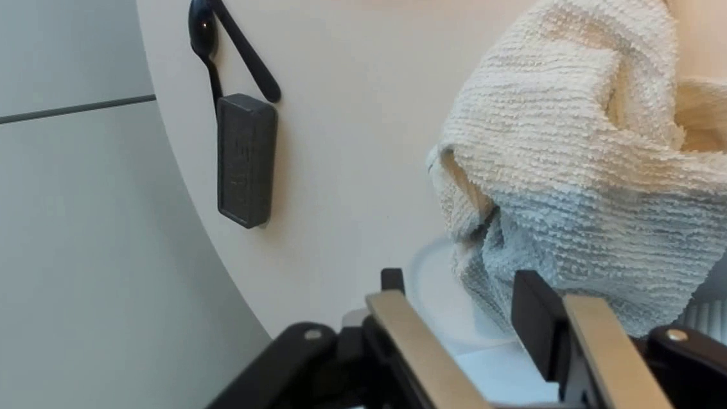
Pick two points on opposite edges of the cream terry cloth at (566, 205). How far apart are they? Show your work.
Actual span ≈ 19.0 cm
Endpoints: (489, 312), (678, 53)
Span in the image = √((678 - 489)² + (312 - 53)²) = 321 px
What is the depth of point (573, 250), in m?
0.235
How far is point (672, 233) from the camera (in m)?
0.236
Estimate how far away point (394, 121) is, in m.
0.378
